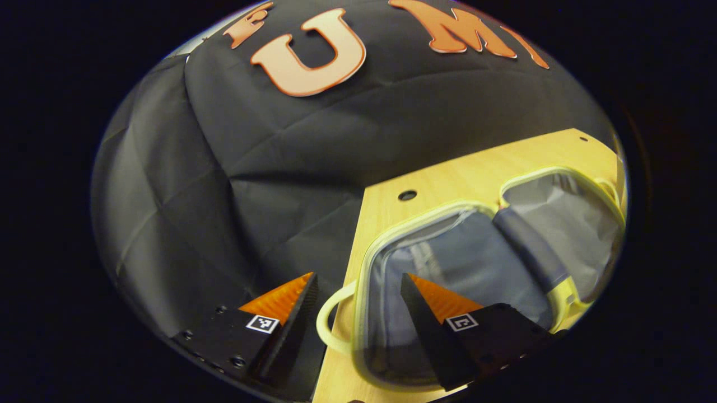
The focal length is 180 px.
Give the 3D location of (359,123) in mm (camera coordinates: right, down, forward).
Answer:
(2, -257, 452)

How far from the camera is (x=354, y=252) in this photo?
1.093 feet

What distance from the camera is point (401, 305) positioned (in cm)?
19.7

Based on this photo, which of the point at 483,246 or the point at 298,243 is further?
the point at 298,243

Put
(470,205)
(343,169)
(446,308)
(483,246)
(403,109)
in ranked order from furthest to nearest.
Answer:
(343,169) > (403,109) > (470,205) > (483,246) > (446,308)

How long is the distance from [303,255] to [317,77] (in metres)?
0.714

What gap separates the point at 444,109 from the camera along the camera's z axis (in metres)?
0.399

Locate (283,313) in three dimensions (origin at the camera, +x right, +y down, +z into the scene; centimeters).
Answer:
(-4.4, 7.2, 8.1)

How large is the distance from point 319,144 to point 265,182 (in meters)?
0.260

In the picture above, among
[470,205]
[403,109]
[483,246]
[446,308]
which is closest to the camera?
[446,308]

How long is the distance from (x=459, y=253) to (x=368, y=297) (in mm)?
146

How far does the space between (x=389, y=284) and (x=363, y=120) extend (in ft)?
1.476

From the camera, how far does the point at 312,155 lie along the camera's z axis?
521 mm

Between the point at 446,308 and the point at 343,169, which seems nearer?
the point at 446,308

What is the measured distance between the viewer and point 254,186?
0.574m

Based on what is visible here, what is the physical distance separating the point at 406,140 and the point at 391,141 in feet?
0.150

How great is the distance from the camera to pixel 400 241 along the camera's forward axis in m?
0.287

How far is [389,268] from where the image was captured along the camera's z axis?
0.258 meters

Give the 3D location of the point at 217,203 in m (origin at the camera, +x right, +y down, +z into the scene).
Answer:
(-0.487, -0.007, 0.475)

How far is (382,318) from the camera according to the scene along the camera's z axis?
0.188m

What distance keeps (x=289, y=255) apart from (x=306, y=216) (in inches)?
8.14

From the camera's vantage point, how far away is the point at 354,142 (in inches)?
19.43

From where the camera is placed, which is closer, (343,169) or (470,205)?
(470,205)
